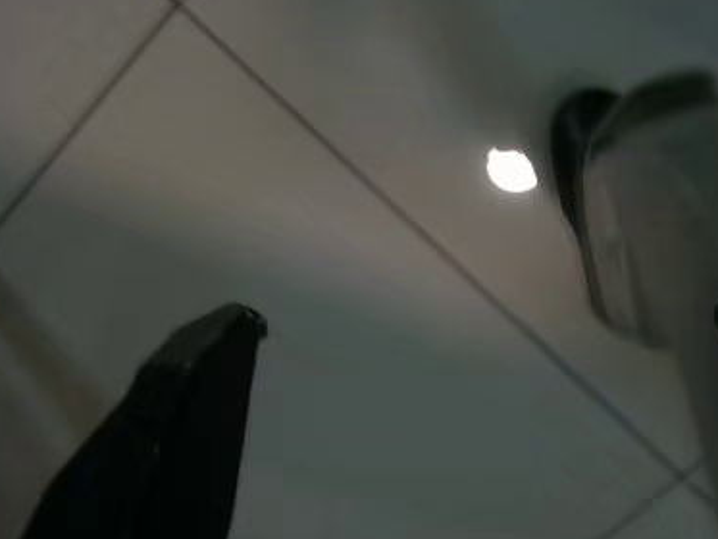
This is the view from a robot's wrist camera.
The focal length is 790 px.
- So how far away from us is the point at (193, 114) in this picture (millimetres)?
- 661 mm
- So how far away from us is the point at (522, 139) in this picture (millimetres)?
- 620 mm
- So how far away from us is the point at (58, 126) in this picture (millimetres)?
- 682 mm
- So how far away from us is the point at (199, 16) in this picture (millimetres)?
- 625 mm
